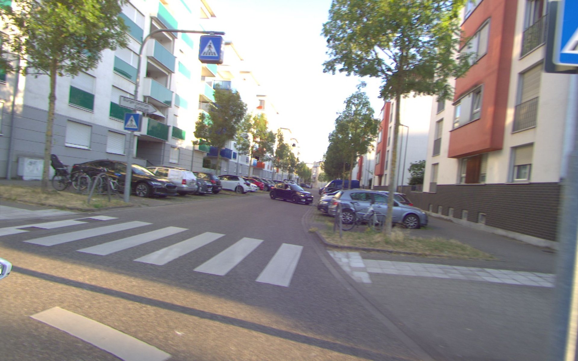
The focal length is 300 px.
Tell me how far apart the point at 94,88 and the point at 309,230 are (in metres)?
16.1

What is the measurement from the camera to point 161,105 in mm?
24590

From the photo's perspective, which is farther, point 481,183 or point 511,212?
point 481,183

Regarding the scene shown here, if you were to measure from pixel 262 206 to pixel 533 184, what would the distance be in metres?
12.5

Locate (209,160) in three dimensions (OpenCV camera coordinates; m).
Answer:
(-9.97, -3.39, 36.71)

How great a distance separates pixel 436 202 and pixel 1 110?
22862 mm

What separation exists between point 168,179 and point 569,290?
49.0 ft

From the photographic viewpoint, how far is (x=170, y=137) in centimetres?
2637

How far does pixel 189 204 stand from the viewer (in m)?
13.6

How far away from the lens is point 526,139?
10.6m

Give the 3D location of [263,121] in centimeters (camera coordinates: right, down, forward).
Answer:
(-301, -723, 3345)

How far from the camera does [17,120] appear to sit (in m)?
13.5

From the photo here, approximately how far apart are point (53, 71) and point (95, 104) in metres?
9.50

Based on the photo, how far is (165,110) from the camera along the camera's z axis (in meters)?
25.2

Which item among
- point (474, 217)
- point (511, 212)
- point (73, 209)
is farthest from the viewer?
point (474, 217)

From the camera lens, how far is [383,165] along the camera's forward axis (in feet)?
121

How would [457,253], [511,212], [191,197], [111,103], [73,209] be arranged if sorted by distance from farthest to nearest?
[111,103]
[191,197]
[511,212]
[73,209]
[457,253]

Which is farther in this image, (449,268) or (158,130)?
(158,130)

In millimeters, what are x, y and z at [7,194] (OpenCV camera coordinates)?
(-8197, 173, 8624)

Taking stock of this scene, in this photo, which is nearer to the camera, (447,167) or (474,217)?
(474,217)

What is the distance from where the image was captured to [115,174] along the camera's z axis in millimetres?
11568

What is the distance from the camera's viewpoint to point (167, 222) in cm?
838

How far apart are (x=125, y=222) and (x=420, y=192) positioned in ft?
65.4
